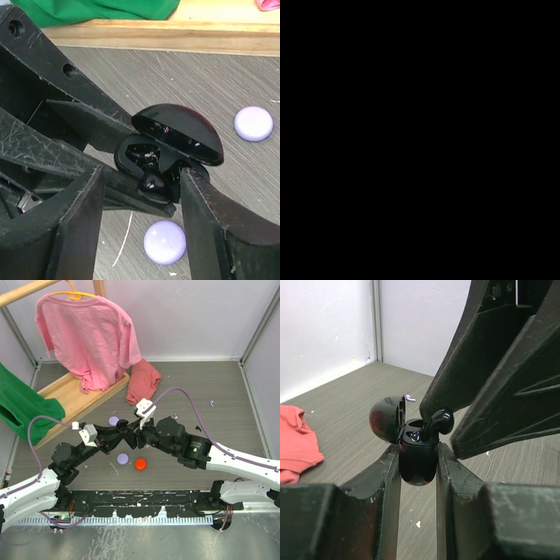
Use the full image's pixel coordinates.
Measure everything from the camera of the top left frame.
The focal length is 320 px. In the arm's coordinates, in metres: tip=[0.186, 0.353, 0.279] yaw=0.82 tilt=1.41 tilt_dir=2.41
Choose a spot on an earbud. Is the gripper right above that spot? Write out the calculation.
Earbud: pixel (152, 179)
Spot straight below the gripper: (141, 174)
Offset right in the image: about 0.005 m
Offset up in the image: about -0.002 m
Image right, in the arm's axes = (cos(yaw), sin(yaw)) = (cos(0.82), sin(0.82)) = (0.682, 0.731)
Image up, in the arm's axes = (-sin(yaw), cos(yaw)) = (-0.731, 0.682)
Move = offset right * image right + offset up * image up = 0.005 * (0.682, 0.731) + (-0.002) * (-0.731, 0.682) = (0.005, 0.002) m
New position = tip + move = (0.186, 0.353) + (0.005, 0.002) = (0.191, 0.355) m
Length of the move = sqrt(0.005^2 + 0.002^2) = 0.005 m
Lined up (within 0.02 m)? 0.005 < 0.02, so yes
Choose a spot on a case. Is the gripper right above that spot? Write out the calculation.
Case: pixel (171, 137)
Spot straight below the gripper: (141, 174)
Offset right in the image: about 0.015 m
Offset up in the image: about 0.014 m
Image right, in the arm's axes = (cos(yaw), sin(yaw)) = (cos(0.82), sin(0.82)) = (0.682, 0.731)
Image up, in the arm's axes = (-sin(yaw), cos(yaw)) = (-0.731, 0.682)
Move = offset right * image right + offset up * image up = 0.015 * (0.682, 0.731) + 0.014 * (-0.731, 0.682) = (0.000, 0.021) m
New position = tip + move = (0.186, 0.353) + (0.000, 0.021) = (0.186, 0.374) m
Length of the move = sqrt(0.000^2 + 0.021^2) = 0.021 m
Lined up (within 0.02 m)? 0.021 >= 0.02, so no
